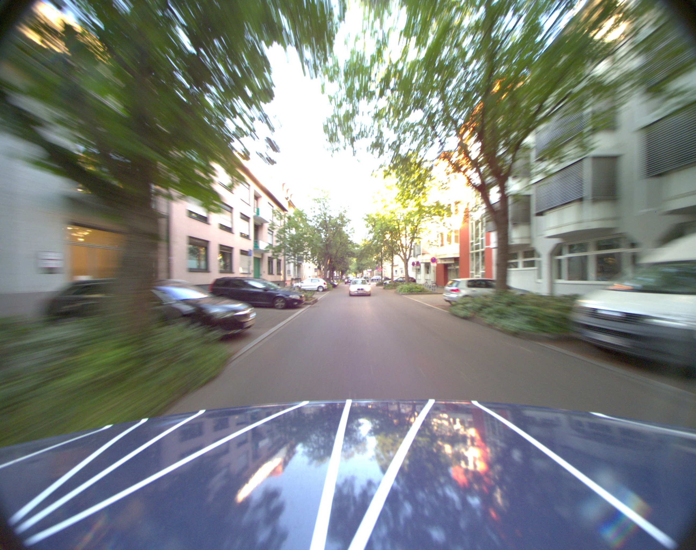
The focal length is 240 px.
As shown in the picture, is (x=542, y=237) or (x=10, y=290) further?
(x=542, y=237)

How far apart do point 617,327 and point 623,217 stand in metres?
9.22

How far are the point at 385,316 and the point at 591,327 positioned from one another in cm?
661

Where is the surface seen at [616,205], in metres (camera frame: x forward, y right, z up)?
(9.97, 10.92, 2.94)

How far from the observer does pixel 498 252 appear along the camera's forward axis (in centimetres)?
857

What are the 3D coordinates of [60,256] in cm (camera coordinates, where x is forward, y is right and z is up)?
(758, -896, 66)

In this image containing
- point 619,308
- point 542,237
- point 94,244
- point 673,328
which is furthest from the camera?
point 542,237

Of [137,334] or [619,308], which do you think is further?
[619,308]

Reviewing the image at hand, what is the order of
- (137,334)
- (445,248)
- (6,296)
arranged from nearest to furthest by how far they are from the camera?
(137,334), (6,296), (445,248)

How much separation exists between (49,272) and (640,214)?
1867cm

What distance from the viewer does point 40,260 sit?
23.2 ft

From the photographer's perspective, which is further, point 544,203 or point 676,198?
point 544,203

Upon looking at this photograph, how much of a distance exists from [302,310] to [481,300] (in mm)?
8314

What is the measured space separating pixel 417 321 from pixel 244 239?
1648cm

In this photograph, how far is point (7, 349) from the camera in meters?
3.56

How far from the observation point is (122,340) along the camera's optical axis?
2.97 m

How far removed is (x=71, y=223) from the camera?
7.85 m

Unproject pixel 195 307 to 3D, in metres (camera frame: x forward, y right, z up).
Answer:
(5.87, -3.71, -0.71)

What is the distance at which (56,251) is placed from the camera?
24.5 feet

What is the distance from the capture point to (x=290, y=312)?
38.9 feet

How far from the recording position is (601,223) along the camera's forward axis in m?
10.00

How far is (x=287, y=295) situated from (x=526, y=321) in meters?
9.41

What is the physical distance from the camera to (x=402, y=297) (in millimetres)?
19625
